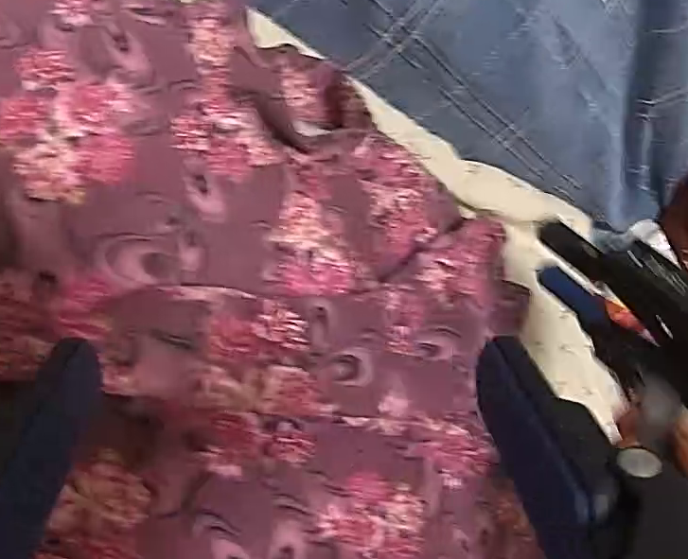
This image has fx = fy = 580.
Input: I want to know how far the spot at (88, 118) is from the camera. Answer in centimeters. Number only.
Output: 19.3
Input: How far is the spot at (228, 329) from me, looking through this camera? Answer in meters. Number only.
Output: 0.221
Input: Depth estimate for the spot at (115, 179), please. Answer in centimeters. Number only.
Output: 19.7
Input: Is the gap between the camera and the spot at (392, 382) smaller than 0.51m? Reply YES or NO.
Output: YES.
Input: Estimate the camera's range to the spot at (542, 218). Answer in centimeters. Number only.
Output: 55.0
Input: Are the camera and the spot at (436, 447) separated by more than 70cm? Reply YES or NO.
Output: NO.
